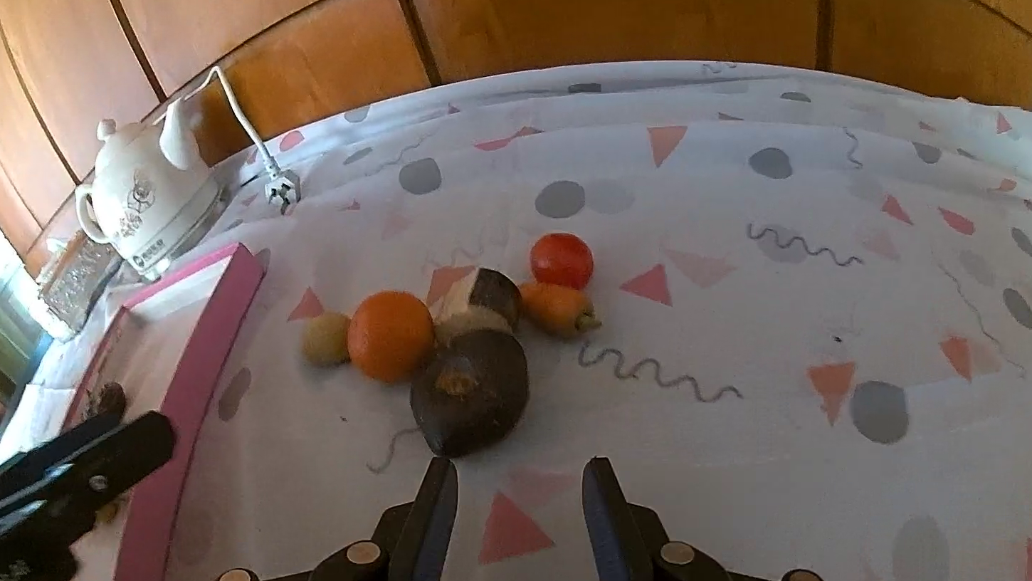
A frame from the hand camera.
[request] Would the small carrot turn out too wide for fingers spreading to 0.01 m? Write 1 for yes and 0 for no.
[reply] 1
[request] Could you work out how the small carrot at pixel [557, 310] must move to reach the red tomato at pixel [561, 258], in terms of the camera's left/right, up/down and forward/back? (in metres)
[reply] right by 0.003, up by 0.025, forward by 0.014
